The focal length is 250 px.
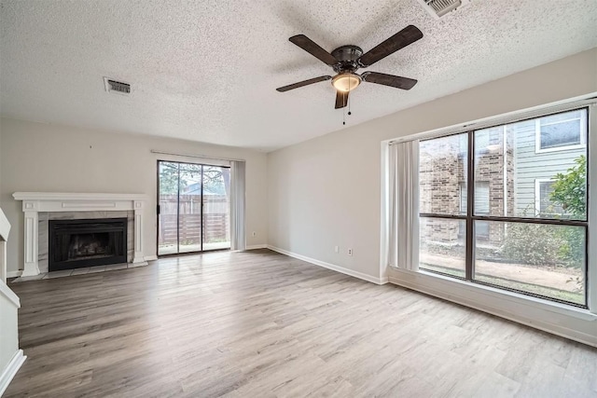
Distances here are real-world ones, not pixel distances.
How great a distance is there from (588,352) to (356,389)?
210 centimetres

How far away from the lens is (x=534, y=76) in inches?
98.4

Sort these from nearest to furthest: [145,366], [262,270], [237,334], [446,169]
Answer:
[145,366]
[237,334]
[446,169]
[262,270]

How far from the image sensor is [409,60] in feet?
7.77

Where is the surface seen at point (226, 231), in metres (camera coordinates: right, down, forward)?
(-1.88, 0.85, 6.57)

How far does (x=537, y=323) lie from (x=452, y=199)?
1.56m

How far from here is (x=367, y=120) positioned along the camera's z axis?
4.10m

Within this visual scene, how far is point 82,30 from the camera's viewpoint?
1927 millimetres

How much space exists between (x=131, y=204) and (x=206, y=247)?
1979 millimetres

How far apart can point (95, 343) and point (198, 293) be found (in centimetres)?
129

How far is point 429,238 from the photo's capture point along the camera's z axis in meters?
3.65

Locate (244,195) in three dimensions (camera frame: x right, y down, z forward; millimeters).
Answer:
(-1368, -95, 6422)

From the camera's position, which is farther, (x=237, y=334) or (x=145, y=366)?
(x=237, y=334)

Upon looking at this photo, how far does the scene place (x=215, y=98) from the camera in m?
3.19

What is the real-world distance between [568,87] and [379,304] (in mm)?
2891

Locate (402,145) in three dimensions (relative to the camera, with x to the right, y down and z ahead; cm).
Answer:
(156, -80, 378)

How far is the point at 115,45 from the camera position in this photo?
6.90 ft

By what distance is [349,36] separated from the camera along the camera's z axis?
6.60ft

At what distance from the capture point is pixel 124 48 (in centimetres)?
215

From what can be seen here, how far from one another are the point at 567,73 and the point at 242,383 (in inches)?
151

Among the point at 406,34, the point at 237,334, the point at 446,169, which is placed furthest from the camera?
the point at 446,169

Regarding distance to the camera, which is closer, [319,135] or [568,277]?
[568,277]
